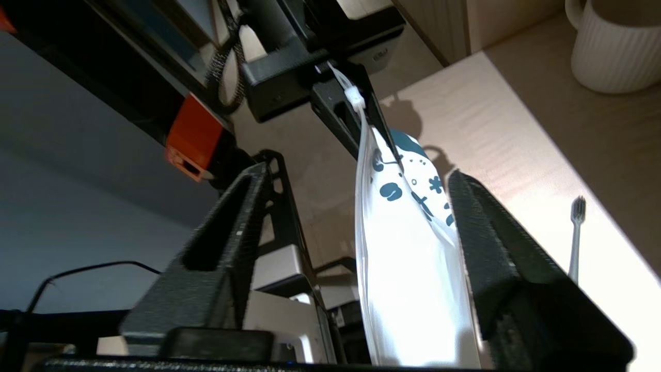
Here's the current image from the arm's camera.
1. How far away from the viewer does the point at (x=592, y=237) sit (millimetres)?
323
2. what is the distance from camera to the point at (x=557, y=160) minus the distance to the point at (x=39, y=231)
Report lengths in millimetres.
-504
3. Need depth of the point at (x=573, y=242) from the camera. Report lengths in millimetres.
327
